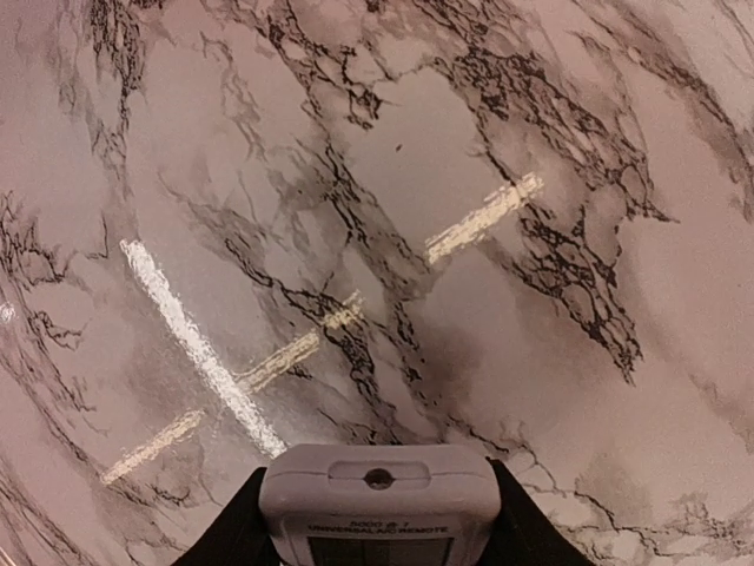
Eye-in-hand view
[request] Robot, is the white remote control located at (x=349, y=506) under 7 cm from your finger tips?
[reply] Yes
